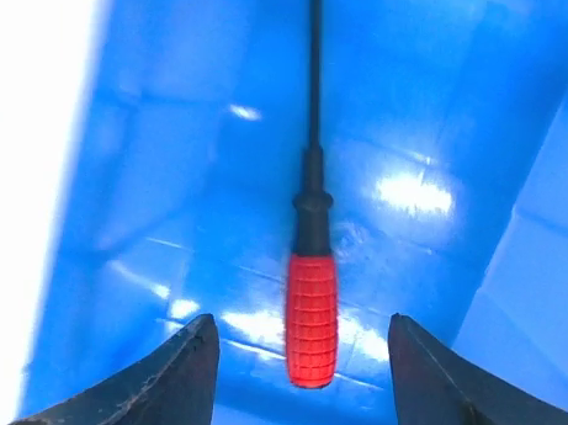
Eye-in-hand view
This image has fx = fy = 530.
Estimate depth: the screwdriver. Tell me briefly. It's 21.2 centimetres away.
